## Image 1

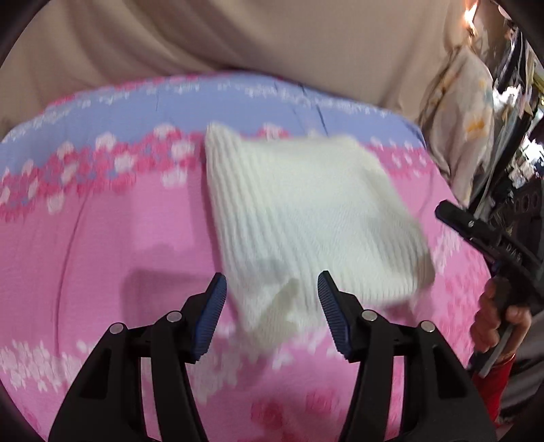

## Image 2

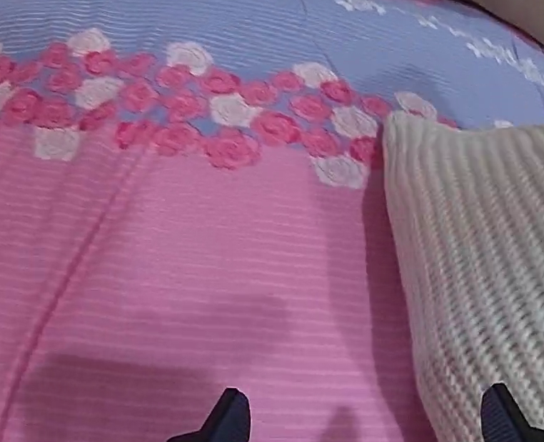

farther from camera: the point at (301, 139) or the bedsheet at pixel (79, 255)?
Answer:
point at (301, 139)
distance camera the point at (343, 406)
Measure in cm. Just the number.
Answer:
18.8
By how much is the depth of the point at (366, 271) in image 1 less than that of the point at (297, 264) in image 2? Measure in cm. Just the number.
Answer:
4.9
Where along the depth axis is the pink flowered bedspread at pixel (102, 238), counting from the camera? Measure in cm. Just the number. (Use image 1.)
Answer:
17.5
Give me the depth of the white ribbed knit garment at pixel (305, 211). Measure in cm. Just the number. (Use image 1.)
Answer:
20.2
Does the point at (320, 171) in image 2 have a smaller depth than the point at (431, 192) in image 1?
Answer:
yes
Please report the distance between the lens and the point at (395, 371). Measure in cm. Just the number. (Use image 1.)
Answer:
18.2
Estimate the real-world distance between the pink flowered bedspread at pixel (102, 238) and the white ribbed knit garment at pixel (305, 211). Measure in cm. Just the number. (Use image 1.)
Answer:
22.1
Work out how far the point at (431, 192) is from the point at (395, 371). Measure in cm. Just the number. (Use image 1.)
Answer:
47.5
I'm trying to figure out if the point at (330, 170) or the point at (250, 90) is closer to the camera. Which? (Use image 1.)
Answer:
point at (330, 170)
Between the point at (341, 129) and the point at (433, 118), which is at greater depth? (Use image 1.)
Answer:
point at (433, 118)
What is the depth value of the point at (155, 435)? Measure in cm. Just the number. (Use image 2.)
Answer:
16.4
